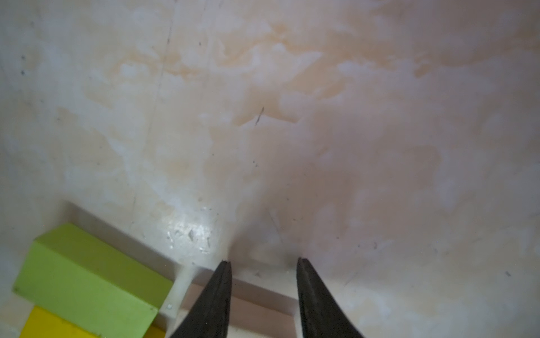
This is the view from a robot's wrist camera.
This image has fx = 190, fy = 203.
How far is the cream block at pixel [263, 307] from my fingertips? I'd put it at 0.026 m.
